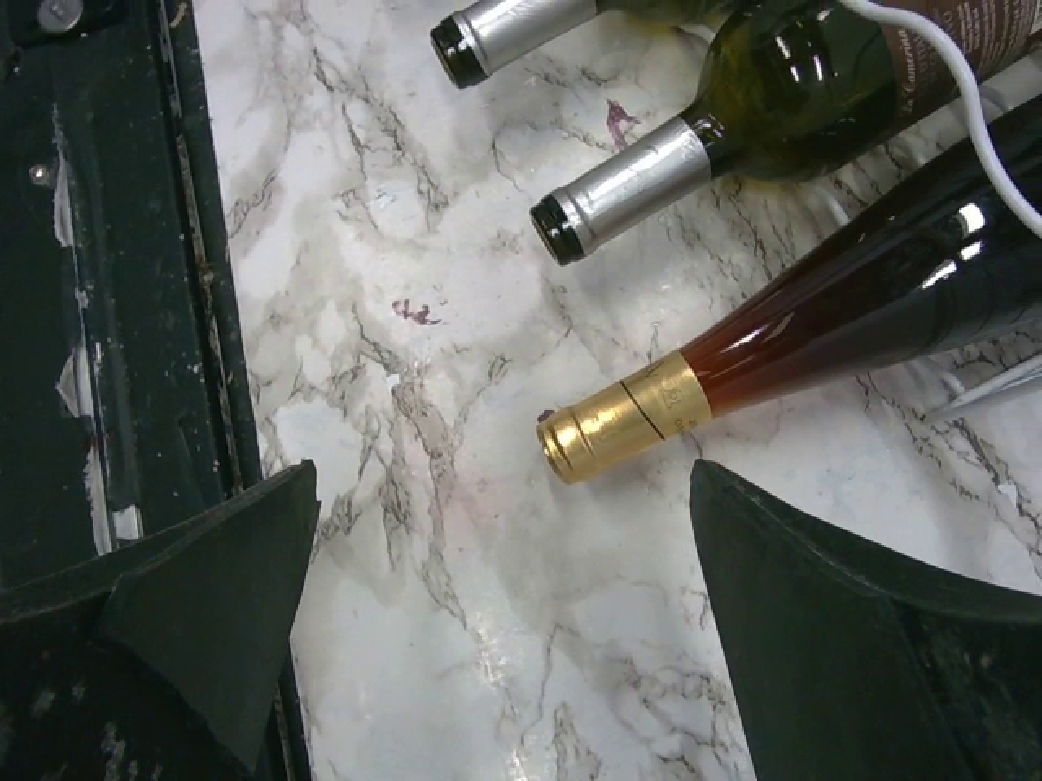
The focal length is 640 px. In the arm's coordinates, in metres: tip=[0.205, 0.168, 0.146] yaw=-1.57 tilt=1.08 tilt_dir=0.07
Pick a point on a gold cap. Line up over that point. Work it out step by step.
Gold cap: pixel (660, 402)
Where the gripper would land: (557, 503)
Offset right in the image ≈ 0.043 m
Offset up in the image ≈ 0.033 m
Image right, in the arm's axes = (cos(yaw), sin(yaw)) = (cos(-1.57), sin(-1.57)) = (0.001, -1.000)
Image up, in the arm's axes = (-sin(yaw), cos(yaw)) = (1.000, 0.001)
Move = offset right * image right + offset up * image up = 0.043 * (0.001, -1.000) + 0.033 * (1.000, 0.001) = (0.033, -0.043) m
Target = tip + move = (0.205, 0.168) + (0.033, -0.043) = (0.238, 0.125) m
Distance to move = sqrt(0.033^2 + (-0.043)^2) = 0.054 m
Lined up before moving (within 0.02 m)? 0.054 >= 0.02, so no
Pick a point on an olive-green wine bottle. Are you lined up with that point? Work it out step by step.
Olive-green wine bottle: pixel (805, 85)
Where the gripper would land: (557, 503)
Offset right in the image ≈ 0.099 m
Offset up in the image ≈ 0.143 m
Image right, in the arm's axes = (cos(yaw), sin(yaw)) = (cos(-1.57), sin(-1.57)) = (0.001, -1.000)
Image up, in the arm's axes = (-sin(yaw), cos(yaw)) = (1.000, 0.001)
Move = offset right * image right + offset up * image up = 0.099 * (0.001, -1.000) + 0.143 * (1.000, 0.001) = (0.143, -0.099) m
Target = tip + move = (0.205, 0.168) + (0.143, -0.099) = (0.348, 0.069) m
Distance to move = sqrt(0.143^2 + (-0.099)^2) = 0.174 m
Lined up (within 0.02 m)? 0.174 >= 0.02, so no
